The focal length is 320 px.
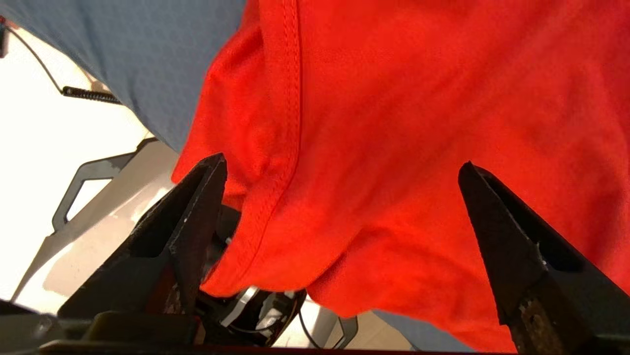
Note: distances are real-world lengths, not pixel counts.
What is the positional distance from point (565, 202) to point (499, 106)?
6.8 centimetres

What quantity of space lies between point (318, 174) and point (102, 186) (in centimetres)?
52.5

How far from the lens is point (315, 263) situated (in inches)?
6.69

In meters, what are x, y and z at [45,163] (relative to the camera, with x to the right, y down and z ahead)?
(-0.647, -0.034, 0.752)

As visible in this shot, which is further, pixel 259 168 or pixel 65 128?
pixel 65 128

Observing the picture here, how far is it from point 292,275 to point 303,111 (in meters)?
0.088

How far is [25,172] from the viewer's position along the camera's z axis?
2.499 feet

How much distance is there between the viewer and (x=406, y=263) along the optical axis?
0.582 ft

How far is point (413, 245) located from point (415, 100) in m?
0.077

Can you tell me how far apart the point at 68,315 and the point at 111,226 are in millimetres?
553

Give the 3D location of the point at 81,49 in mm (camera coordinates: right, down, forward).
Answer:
(-136, -75, 182)

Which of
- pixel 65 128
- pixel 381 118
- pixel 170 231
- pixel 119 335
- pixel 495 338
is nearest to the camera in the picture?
pixel 119 335

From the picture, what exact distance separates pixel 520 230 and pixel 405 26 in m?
0.096

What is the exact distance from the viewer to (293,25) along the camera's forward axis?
0.131m

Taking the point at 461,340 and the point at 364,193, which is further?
the point at 461,340

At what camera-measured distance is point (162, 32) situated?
0.165m

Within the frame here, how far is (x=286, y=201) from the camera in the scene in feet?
0.512

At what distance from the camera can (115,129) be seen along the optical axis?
0.713 meters

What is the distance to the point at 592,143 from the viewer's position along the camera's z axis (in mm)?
155

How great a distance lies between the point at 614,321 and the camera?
65mm

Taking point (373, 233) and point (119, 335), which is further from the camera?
point (373, 233)

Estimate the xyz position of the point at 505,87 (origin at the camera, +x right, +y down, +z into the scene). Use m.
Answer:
(0.087, -0.042, 0.146)

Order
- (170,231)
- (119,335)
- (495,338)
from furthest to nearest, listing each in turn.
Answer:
(495,338), (170,231), (119,335)
